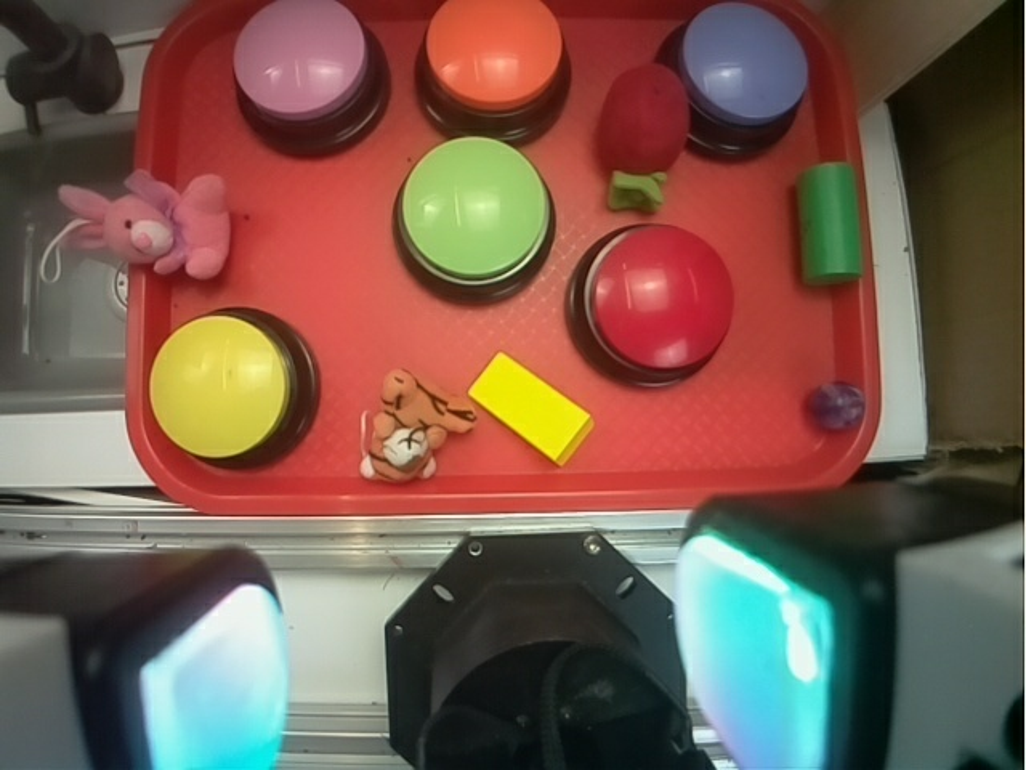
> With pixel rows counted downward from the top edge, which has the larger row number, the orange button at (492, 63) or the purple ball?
the purple ball
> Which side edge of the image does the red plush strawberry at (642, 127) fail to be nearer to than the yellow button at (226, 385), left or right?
left
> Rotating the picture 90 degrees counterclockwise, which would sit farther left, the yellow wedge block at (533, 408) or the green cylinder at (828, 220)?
the green cylinder
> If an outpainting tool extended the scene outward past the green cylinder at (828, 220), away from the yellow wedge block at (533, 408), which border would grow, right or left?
right
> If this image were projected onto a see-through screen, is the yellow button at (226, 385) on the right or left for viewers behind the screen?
right
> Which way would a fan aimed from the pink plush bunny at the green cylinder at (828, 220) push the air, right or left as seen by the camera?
right
